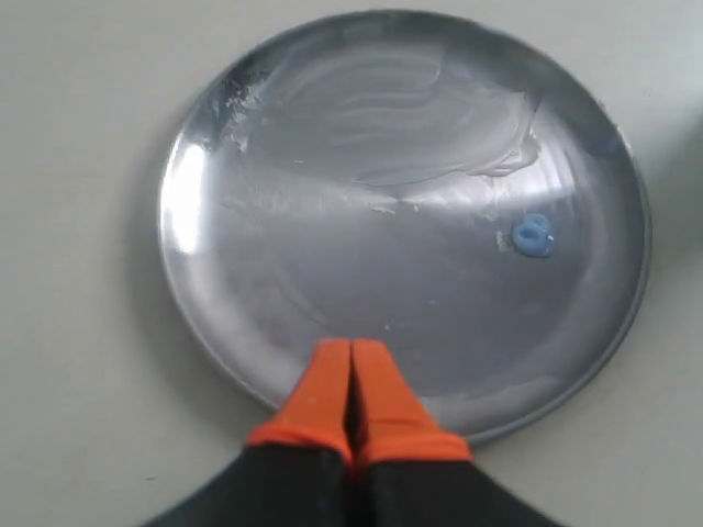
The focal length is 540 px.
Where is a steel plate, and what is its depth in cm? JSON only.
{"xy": [275, 306], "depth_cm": 27.6}
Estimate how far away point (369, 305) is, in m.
0.278
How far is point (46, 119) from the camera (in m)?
0.323
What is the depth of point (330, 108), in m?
0.325
